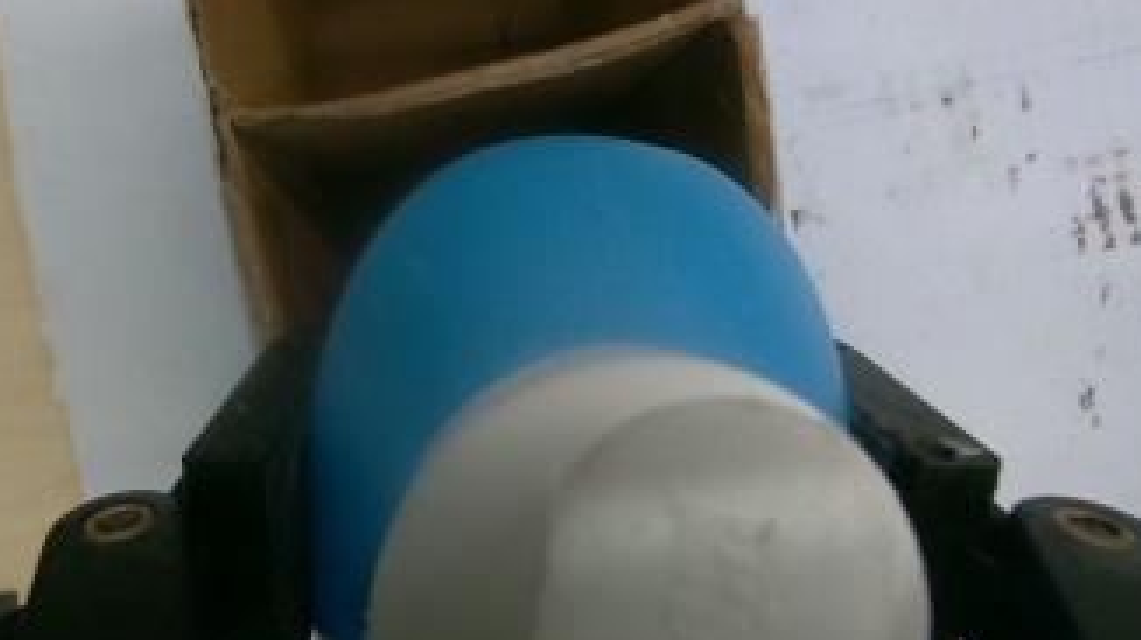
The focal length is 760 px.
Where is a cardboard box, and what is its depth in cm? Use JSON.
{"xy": [421, 33], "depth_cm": 29.2}
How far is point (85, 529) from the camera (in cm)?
6.7
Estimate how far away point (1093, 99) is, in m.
0.302
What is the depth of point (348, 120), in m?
0.138
